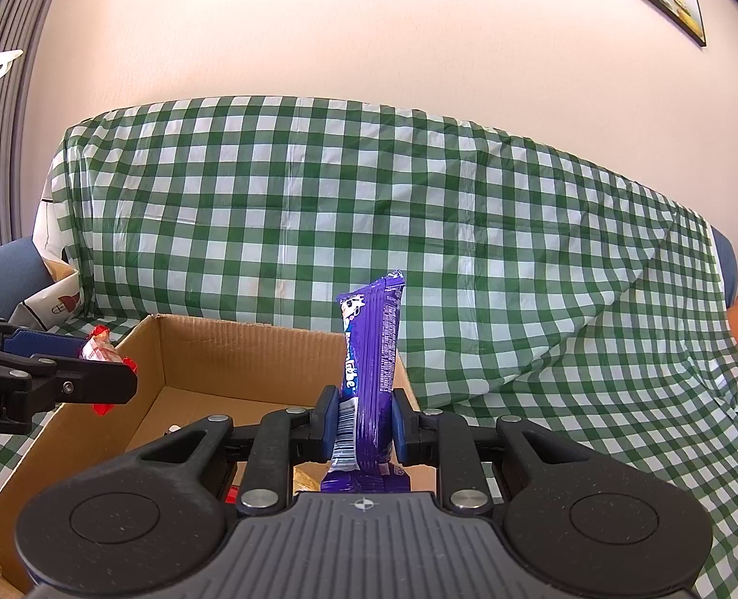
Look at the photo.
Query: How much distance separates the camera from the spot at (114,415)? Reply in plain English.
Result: Maybe 26.5 cm.
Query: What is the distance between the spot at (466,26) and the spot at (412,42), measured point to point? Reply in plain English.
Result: approx 14.9 cm
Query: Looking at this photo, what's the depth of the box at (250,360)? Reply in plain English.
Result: I'd estimate 38.2 cm.
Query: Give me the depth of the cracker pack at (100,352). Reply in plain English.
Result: Roughly 14.3 cm from the viewpoint.
